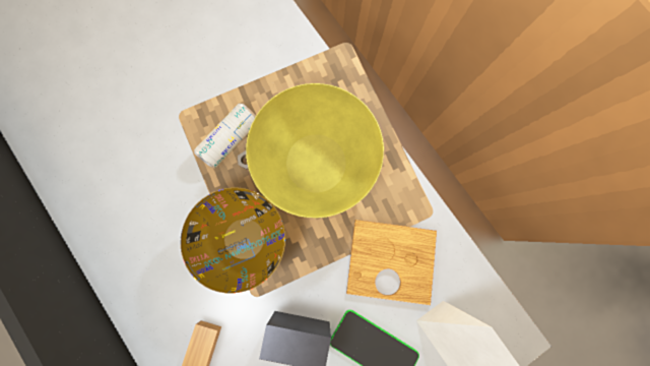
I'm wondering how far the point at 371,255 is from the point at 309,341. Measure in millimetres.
198
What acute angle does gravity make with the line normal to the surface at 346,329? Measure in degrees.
0
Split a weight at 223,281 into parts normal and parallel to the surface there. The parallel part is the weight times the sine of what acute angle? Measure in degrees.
64
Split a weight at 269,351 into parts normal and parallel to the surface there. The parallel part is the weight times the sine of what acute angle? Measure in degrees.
0
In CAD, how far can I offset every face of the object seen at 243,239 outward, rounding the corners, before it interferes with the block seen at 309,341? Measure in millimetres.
61
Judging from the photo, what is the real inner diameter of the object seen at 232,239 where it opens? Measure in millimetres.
178
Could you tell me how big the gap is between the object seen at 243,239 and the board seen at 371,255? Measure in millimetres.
138
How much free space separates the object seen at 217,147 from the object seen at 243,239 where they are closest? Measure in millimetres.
72
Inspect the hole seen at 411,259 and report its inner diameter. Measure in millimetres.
26
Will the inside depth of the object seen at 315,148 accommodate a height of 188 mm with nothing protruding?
no
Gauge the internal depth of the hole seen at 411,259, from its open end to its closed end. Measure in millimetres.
8
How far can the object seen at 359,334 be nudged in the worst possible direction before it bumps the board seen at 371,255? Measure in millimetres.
29
